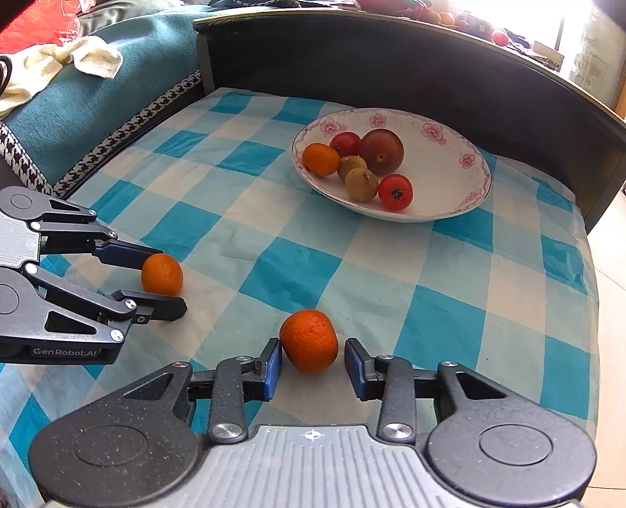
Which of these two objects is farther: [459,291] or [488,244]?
[488,244]

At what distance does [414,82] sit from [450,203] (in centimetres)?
16.5

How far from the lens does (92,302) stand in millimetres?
113

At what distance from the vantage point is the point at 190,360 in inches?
6.37

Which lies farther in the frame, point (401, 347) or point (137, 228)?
point (137, 228)

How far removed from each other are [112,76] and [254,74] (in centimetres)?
20.4

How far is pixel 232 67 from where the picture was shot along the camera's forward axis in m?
0.346

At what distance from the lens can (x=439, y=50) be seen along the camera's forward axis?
21.2 cm

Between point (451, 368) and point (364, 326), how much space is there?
9.0 cm

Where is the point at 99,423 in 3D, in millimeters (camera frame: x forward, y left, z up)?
(48, 50, -35)

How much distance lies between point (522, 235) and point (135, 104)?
485 millimetres

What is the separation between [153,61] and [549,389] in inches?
22.03

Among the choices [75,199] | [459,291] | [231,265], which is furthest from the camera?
[75,199]

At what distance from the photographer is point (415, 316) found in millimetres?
174

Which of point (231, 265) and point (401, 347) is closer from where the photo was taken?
point (401, 347)

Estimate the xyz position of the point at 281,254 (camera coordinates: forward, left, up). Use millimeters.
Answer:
(207, 23, 15)

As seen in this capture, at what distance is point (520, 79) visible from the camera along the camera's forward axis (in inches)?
7.35

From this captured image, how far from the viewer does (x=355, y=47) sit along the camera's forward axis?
0.253 m

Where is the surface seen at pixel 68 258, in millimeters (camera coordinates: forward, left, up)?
(204, 235, 16)

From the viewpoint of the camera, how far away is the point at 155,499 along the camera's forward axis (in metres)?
0.033

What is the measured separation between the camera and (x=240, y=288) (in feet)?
0.630

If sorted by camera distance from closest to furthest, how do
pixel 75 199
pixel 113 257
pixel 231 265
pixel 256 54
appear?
pixel 113 257 → pixel 231 265 → pixel 75 199 → pixel 256 54

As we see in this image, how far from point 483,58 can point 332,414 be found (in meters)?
0.340
